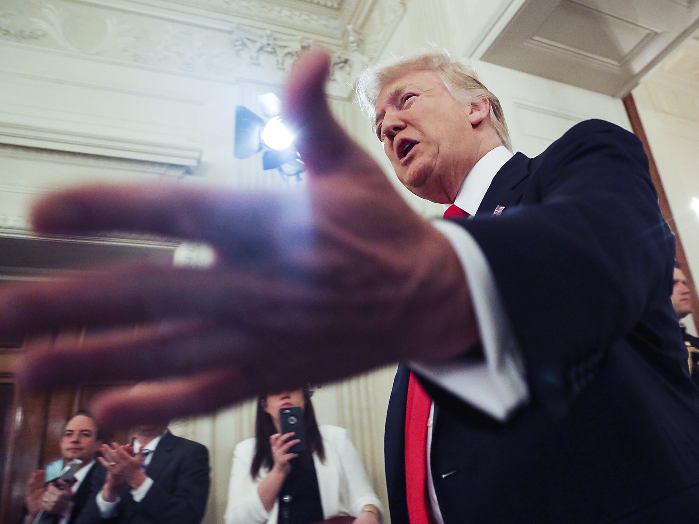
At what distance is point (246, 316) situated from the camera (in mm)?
268

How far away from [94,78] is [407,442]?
3.33 metres

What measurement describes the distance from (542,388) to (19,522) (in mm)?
2567

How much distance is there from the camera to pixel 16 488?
2.86 meters

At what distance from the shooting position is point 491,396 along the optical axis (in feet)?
1.07

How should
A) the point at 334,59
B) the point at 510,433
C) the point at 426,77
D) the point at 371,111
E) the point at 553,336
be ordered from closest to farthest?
the point at 553,336 < the point at 510,433 < the point at 426,77 < the point at 371,111 < the point at 334,59

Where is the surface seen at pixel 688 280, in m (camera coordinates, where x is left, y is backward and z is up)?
(-1.45, -2.01, -0.08)

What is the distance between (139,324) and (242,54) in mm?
3840

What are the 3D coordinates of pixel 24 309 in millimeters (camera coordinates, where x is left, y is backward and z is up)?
(163, -250, -24)

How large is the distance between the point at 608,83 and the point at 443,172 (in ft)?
5.59

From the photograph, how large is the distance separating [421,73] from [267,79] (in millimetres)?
2781

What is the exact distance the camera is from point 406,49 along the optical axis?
3100 millimetres

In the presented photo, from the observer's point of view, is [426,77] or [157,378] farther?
[426,77]

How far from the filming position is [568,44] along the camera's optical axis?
6.78ft

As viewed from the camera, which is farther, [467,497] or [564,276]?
[467,497]

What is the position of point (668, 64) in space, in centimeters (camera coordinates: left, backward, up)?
(-267, -391, 165)

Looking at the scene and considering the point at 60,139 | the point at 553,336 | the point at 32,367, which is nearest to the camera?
the point at 32,367

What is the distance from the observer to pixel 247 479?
2.24 metres

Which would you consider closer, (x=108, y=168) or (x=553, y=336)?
(x=553, y=336)

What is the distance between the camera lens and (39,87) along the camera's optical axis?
3.09 m

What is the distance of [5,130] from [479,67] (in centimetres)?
260

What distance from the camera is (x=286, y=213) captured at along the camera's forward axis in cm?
28

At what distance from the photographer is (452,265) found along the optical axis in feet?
1.01
